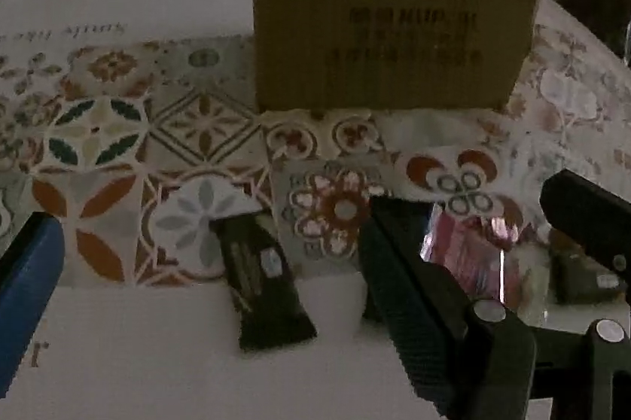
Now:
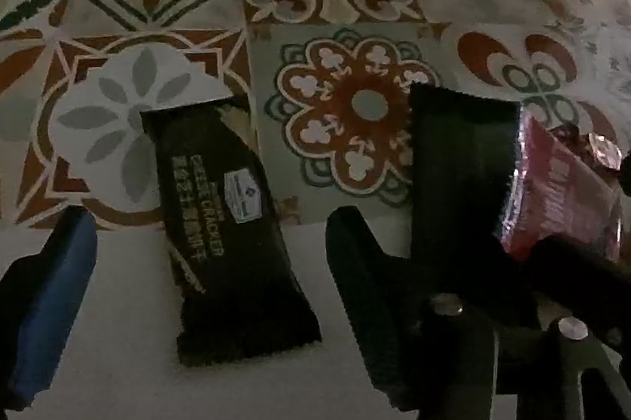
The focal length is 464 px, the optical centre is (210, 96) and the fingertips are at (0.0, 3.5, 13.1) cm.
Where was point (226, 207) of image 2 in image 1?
[262, 269]
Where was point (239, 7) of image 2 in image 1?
[263, 150]
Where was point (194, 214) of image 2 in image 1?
[244, 275]
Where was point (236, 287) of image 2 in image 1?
[270, 311]
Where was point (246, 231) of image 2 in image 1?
[274, 282]
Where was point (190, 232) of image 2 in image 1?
[243, 284]
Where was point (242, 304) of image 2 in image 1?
[273, 319]
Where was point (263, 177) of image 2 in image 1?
[282, 253]
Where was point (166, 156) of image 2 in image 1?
[225, 243]
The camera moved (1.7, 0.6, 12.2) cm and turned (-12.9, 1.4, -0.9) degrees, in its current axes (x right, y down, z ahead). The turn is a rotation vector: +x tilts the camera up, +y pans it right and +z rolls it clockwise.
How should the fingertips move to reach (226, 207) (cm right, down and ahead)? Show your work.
In image 1: (262, 269)
Lens distortion: too large to triangulate
Depth ≈ 14.0 cm
Right of the camera = (x - centre x) · depth / focal length = (226 - 210) · 14.0 / 464 = 0.5 cm
Down from the camera = (y - centre y) · depth / focal length = (207 - 96) · 14.0 / 464 = 3.3 cm
From the fingertips = (right, down, depth) - fingertips = (0.5, 3.3, 14.0) - (0.0, 3.5, 13.1) = (0.5, -0.2, 0.9) cm
Between the fingers? maybe
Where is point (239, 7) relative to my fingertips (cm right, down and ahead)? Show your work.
In image 1: (263, 150)
Lens distortion: small
Without the rotation = (263, 150) rotated by (12.9, -1.4, 0.9) degrees = (251, 46)
Shift in y = 46 - 7 = 39 px
Pixels from centre = 46 - 96 = -50 px
Depth = (focal length · move down - pixels from centre · move ahead) / shift = (464 · 0.6 - (-50) · 12.2) / 39 = (278.4 - (-610)) / 39 = 888.4 / 39 = 22.8 cm
Right of the camera = (x - centre x) · depth / focal length = (239 - 210) · 22.8 / 464 = 1.4 cm
Down from the camera = (y - centre y) · depth / focal length = (7 - 96) · 22.8 / 464 = -4.4 cm
From the fingertips = (right, down, depth) - fingertips = (1.4, -4.4, 22.8) - (0.0, 3.5, 13.1) = (1.4, -7.9, 9.7) cm
Between the fingers? no
